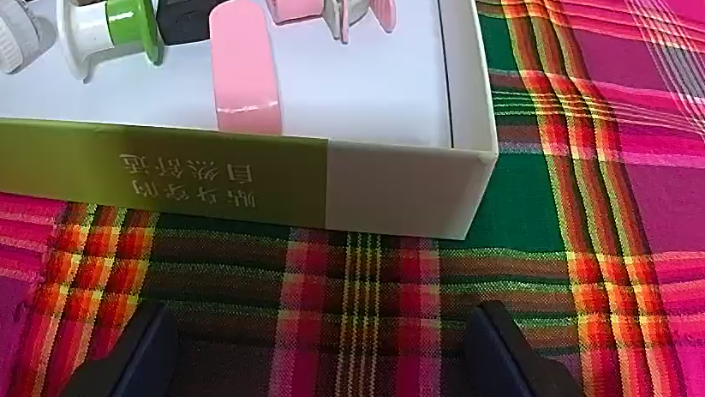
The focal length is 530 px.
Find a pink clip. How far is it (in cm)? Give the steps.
Location: (241, 52)
Endpoints: (212, 72), (273, 65)
Size in pixels = √((273 − 212)² + (72 − 65)²) = 61 px
True size ≈ 1.7 cm
Distance from the camera = focal length × true size / size in pixels = 530 × 1.7 / 61 = 14.8 cm
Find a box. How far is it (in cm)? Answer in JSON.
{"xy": [98, 134], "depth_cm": 11.6}
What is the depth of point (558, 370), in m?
0.084
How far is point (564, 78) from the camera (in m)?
0.177
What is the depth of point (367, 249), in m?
0.135
